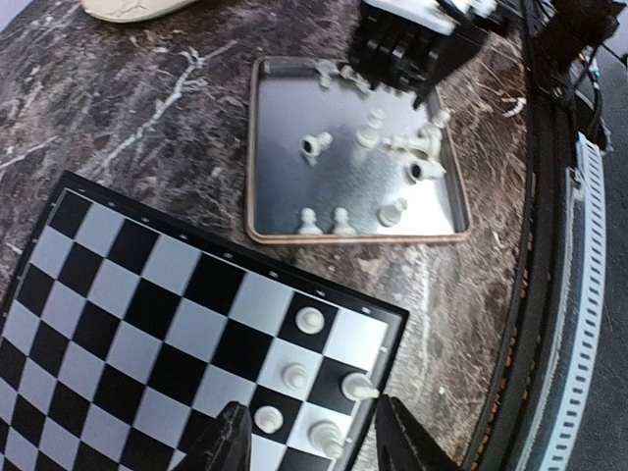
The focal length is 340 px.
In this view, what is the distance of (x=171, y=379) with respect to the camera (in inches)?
7.30

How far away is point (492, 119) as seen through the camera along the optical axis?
11.42 inches

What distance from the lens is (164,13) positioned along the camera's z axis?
0.888 ft

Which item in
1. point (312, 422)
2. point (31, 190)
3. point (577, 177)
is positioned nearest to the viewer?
point (312, 422)

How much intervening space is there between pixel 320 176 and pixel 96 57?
0.272 metres

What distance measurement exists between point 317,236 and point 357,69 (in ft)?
0.396

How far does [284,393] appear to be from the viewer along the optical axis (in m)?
0.190

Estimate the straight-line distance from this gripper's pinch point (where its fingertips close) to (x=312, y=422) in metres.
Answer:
0.112

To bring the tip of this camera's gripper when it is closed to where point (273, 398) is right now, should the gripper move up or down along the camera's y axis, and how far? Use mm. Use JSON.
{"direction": "down", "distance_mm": 45}

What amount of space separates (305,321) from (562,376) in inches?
9.37

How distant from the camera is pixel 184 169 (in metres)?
0.244

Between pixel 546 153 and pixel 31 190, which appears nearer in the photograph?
pixel 31 190

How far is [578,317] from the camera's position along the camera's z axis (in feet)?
0.772

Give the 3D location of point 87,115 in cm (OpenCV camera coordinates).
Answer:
(-20.0, -11.2, 25.1)

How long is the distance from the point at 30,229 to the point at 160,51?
0.206 metres

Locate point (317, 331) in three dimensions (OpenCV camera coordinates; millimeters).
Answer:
(7, 58, 203)

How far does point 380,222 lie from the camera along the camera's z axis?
9.60 inches

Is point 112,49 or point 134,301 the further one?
point 112,49

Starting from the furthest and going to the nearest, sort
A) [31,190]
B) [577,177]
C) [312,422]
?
[577,177] > [31,190] > [312,422]

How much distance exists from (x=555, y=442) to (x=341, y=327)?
0.768 ft

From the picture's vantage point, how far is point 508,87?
30.9cm

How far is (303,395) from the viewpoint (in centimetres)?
19.1

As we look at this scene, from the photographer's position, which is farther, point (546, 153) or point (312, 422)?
point (546, 153)

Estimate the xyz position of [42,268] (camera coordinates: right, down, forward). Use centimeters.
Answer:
(-19.3, 2.3, 19.4)

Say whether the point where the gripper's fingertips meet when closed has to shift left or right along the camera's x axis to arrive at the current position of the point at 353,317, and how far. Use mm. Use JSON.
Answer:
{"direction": "right", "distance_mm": 28}

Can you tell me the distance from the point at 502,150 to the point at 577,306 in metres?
0.166

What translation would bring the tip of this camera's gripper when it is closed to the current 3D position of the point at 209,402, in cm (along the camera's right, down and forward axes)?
(-6.1, 4.8, 9.1)
